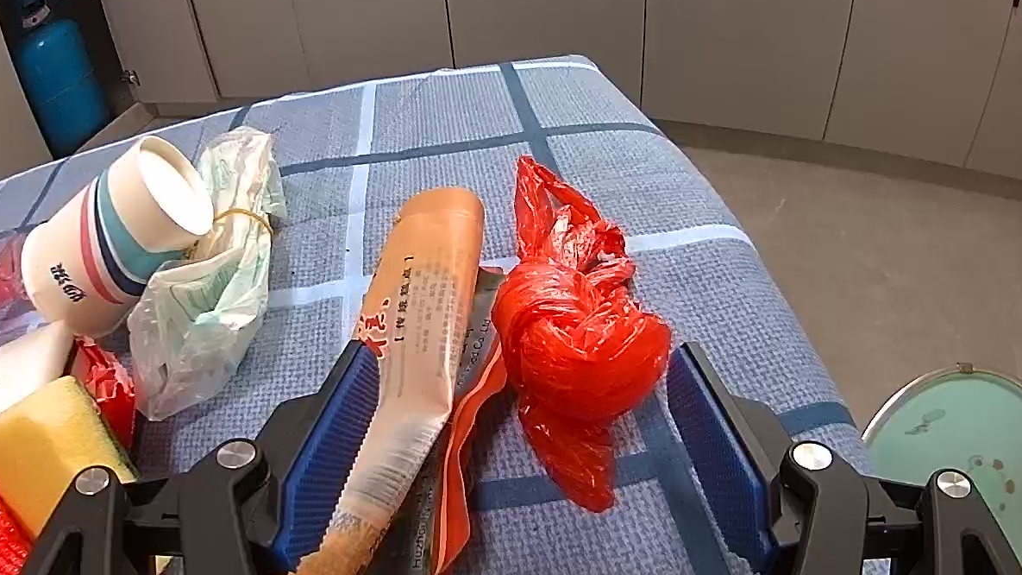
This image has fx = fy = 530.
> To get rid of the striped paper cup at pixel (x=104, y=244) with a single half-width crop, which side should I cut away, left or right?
Left
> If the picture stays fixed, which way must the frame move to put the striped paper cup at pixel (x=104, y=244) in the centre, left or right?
Left
